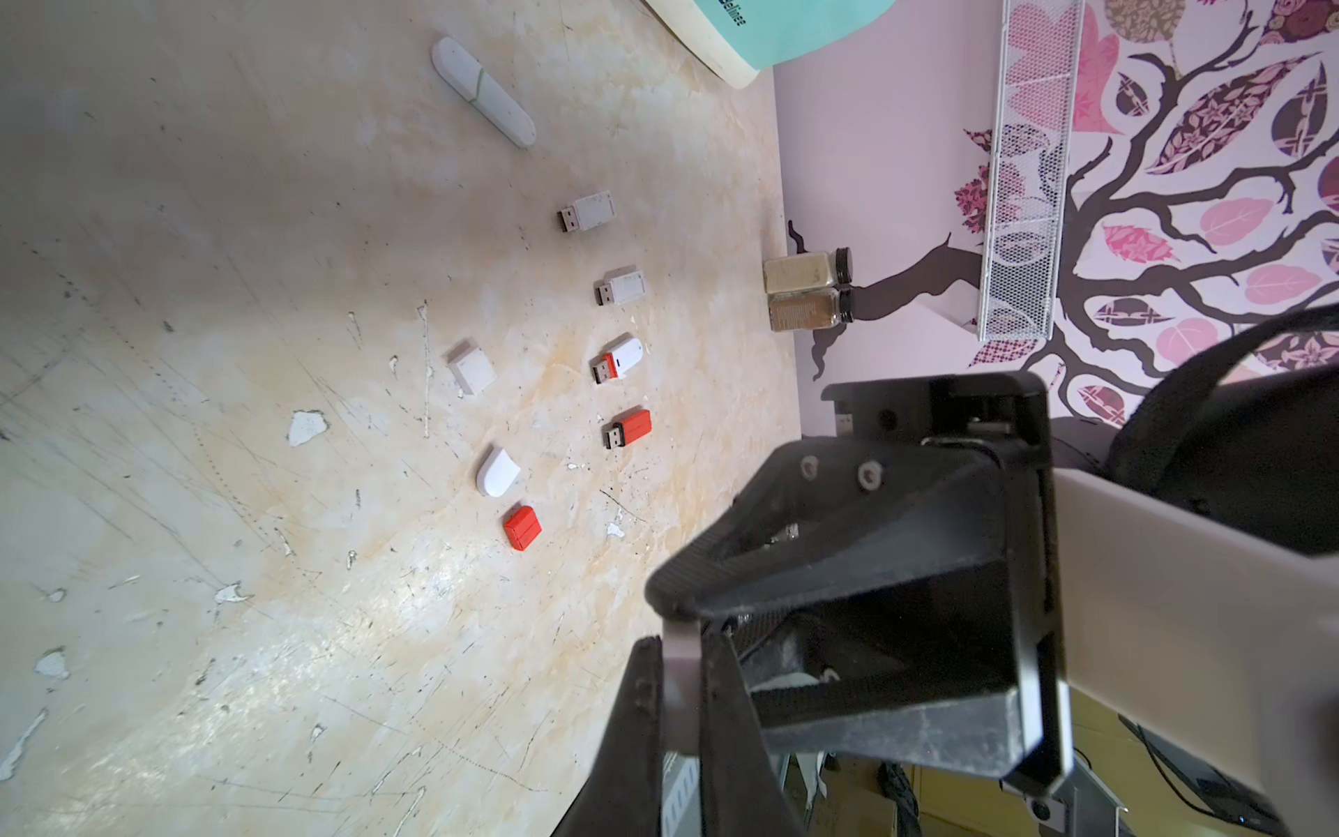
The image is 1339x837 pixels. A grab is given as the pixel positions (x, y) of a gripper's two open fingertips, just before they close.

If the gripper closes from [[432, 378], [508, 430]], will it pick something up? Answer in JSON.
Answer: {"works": false, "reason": "slips"}

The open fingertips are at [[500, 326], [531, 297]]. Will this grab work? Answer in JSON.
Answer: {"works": false, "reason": "misses"}

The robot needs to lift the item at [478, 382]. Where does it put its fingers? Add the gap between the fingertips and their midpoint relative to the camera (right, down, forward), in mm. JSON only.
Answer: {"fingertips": [[441, 395], [494, 349]], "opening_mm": 38, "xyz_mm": [-102, -14, 232]}

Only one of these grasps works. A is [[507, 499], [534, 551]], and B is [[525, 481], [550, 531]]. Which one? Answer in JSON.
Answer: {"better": "A", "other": "slips"}

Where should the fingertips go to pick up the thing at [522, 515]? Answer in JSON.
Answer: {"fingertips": [[474, 511], [558, 539]]}

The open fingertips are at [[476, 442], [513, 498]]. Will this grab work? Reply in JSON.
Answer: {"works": true}

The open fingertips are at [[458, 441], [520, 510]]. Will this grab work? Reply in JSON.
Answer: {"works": false, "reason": "blocked"}

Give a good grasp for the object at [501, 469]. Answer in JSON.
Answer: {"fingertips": [[469, 451], [513, 499]]}

